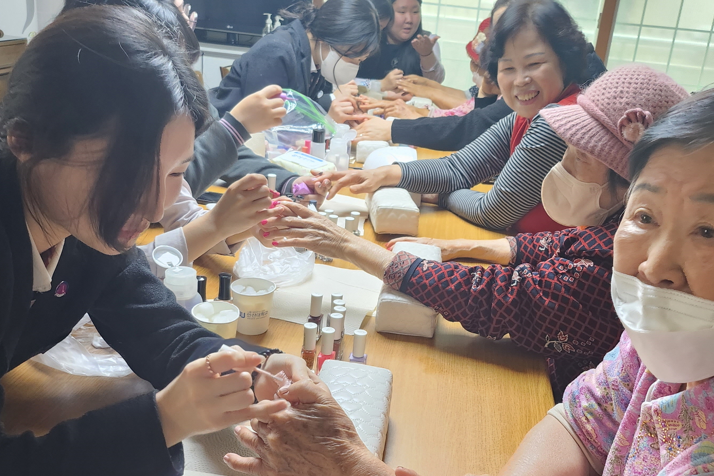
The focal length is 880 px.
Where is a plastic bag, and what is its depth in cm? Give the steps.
Pixel: (85, 353)
Edge pixels: (33, 356), (125, 361)
Apparent span = sqrt((125 - 33)^2 + (361 - 356)^2) = 92 px
True span ≈ 11.5 cm
Distance from the camera = focal length * true span / apparent span = 880 * 11.5 / 92 = 110.0 cm
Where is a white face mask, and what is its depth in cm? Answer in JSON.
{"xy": [689, 328], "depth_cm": 82.1}
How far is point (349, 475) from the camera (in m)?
0.873
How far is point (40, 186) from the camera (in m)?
0.860
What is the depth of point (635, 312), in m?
0.862
